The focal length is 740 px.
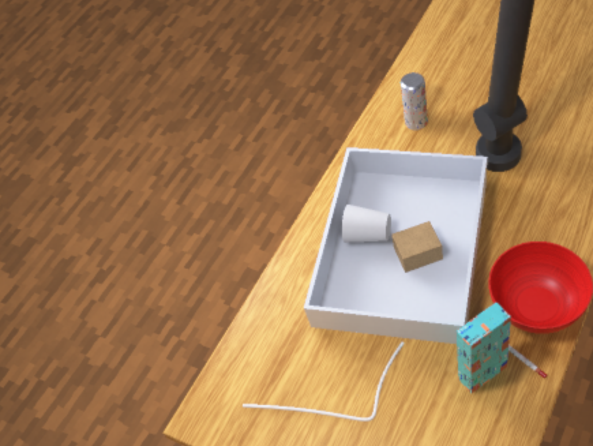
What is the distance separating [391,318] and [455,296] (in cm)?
16.0

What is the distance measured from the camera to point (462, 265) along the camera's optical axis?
57.52 inches

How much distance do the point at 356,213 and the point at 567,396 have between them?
98.2 centimetres

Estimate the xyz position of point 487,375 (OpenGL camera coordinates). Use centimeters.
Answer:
(33.9, -27.2, -128.8)

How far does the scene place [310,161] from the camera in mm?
2746

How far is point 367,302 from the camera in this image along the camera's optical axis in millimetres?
1456

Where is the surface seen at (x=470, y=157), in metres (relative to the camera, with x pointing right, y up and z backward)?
(0.362, 0.136, -1.527)

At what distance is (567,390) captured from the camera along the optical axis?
6.690 feet

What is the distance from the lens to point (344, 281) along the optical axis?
4.904 feet

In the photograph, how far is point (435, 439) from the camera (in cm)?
126.7

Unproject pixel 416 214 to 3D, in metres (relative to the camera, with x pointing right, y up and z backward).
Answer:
(0.253, 0.017, -1.557)

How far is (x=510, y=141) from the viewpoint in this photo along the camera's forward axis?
60.80 inches

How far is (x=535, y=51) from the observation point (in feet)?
5.836

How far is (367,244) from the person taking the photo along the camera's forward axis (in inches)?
60.50
